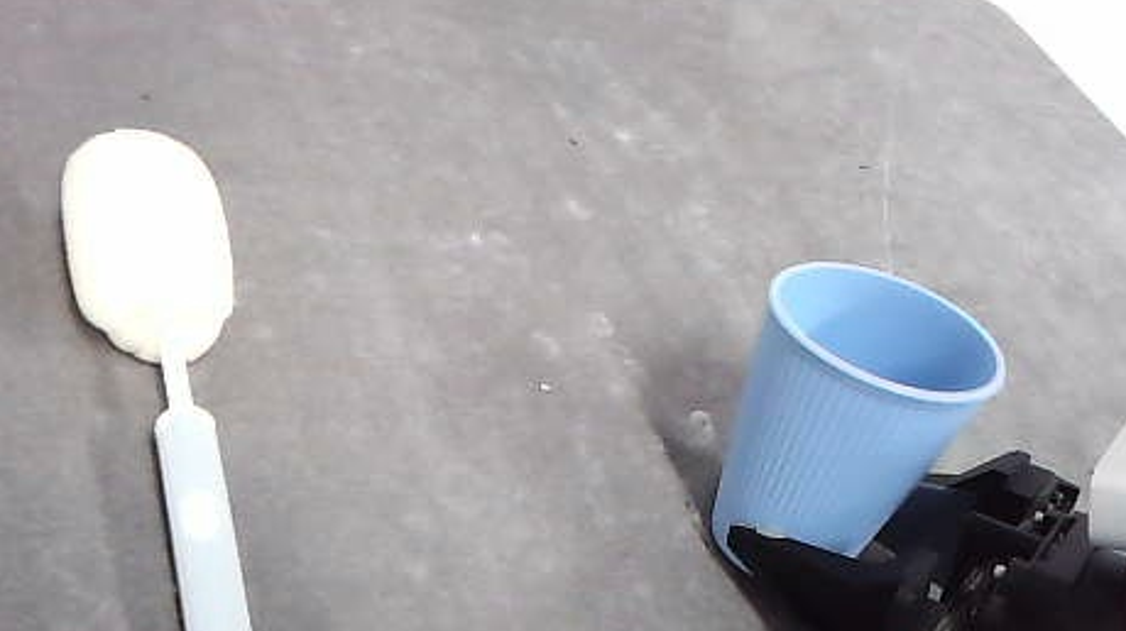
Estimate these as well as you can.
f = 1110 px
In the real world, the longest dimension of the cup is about 10 cm.
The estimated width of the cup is 7 cm.
